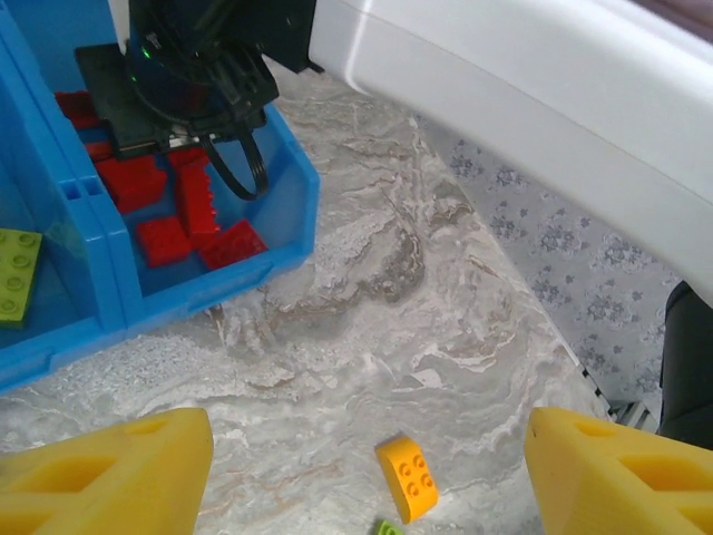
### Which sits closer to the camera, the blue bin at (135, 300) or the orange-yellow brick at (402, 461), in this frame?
The blue bin

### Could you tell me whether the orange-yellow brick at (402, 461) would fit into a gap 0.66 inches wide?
No

